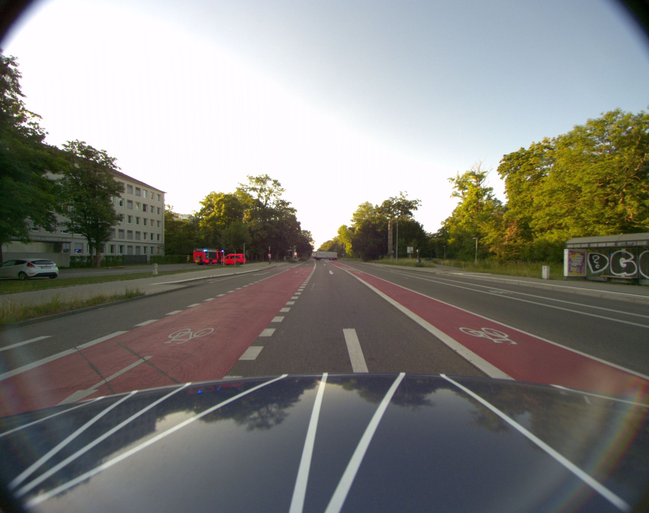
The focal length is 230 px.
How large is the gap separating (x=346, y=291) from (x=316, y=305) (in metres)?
3.07

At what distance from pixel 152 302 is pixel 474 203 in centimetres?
5302

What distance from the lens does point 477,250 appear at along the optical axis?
1442 inches

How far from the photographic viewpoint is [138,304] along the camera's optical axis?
8.87 metres

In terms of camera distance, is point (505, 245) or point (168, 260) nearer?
point (505, 245)

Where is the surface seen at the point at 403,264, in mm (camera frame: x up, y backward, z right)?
(-954, -41784, 14232)

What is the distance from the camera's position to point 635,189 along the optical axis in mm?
20717

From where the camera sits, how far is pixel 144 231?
51494 mm

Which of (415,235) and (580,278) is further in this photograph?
(415,235)

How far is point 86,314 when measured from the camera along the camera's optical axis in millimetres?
7129

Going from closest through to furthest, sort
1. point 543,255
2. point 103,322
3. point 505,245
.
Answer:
1. point 103,322
2. point 543,255
3. point 505,245

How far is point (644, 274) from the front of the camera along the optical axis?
1313 centimetres

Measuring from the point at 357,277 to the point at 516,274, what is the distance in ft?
46.6

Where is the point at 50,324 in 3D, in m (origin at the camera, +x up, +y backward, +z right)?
(-1.76, -6.20, -7.49)

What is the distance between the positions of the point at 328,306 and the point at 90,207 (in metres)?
36.7

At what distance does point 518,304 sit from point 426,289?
12.9ft

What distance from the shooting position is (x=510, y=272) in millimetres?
20504

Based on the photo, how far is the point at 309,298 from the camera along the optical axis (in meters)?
9.17

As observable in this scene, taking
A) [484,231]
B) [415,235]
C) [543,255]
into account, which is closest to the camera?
[543,255]

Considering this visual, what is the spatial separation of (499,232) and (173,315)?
35.9m

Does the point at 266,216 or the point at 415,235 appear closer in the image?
the point at 266,216

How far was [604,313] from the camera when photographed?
7.17 m

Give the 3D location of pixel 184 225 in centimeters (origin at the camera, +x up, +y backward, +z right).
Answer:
(974, -6649, -4123)
